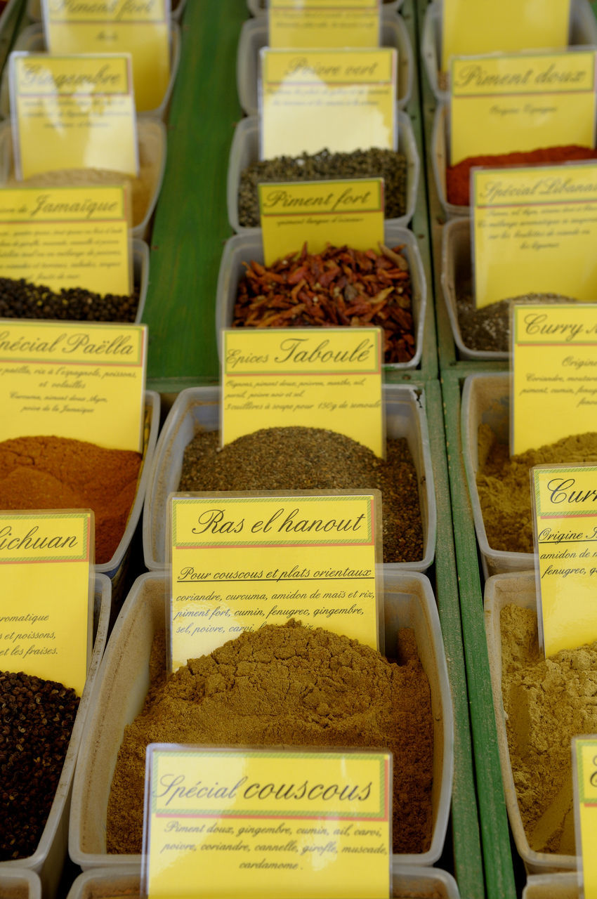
Distance from the spot at pixel (447,602) to the white plastic container located at (135,683)?
Answer:
149 mm
the depth at the spot at pixel (131,348)?
Answer:
693 mm
Between the spot at pixel (350,359) and the spot at pixel (542,572), which is nearer the lens?
Answer:
The spot at pixel (542,572)
camera to the white plastic container located at (135,683) distance pls
Answer:
591 mm
